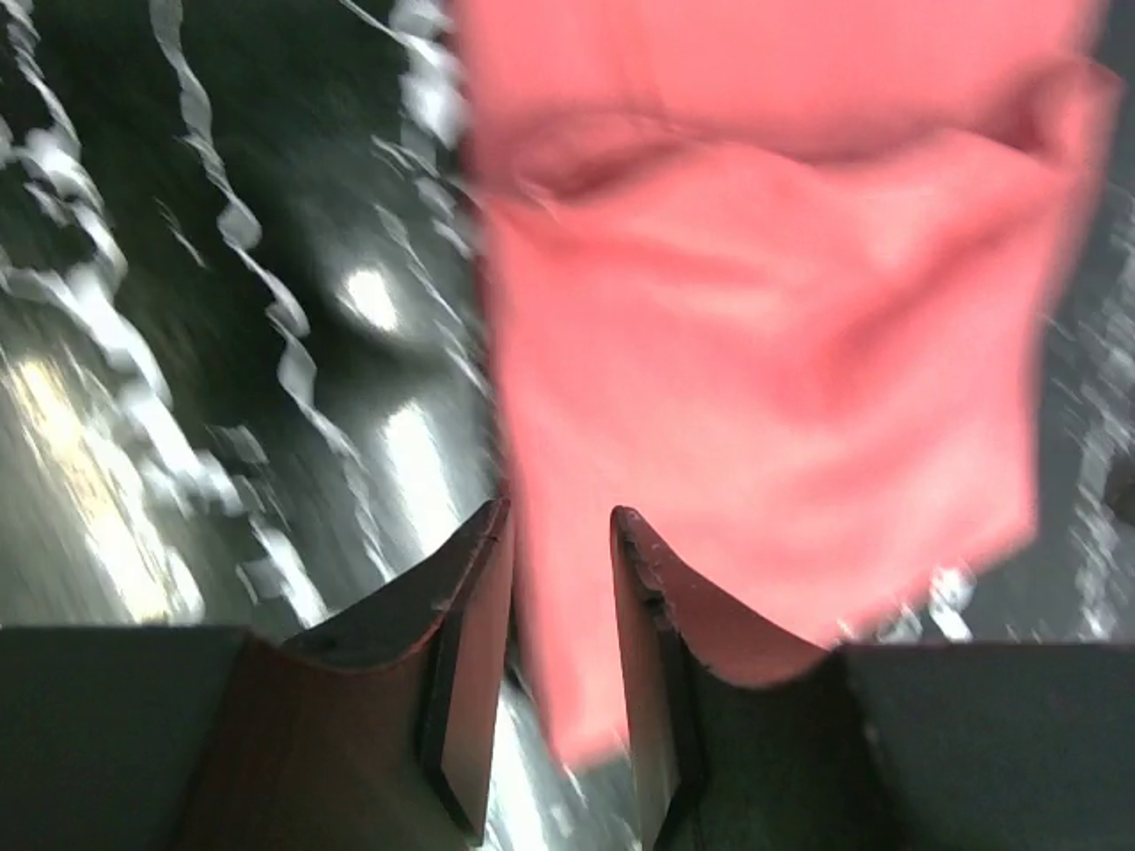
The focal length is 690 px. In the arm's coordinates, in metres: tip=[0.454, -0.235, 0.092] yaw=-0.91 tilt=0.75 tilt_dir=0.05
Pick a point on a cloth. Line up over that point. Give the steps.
Cloth: pixel (786, 222)
Spot straight below the gripper: (453, 439)
Gap right in the picture ≈ 0.093 m
Gap up in the picture ≈ 0.064 m
Picture right, in the arm's axes = (cos(yaw), sin(yaw)) = (cos(-0.91), sin(-0.91)) = (0.614, -0.790)
Picture up, in the arm's axes = (-sin(yaw), cos(yaw)) = (0.790, 0.614)
Move = gap right × picture right + gap up × picture up = 0.093 × (0.614, -0.790) + 0.064 × (0.790, 0.614) = (0.108, -0.034) m
Target = tip + move = (0.454, -0.235) + (0.108, -0.034) = (0.562, -0.269) m
Length of the move = √(0.108² + (-0.034)²) = 0.113 m
Lined up before moving (within 0.02 m)? 0.113 ≥ 0.02, so no
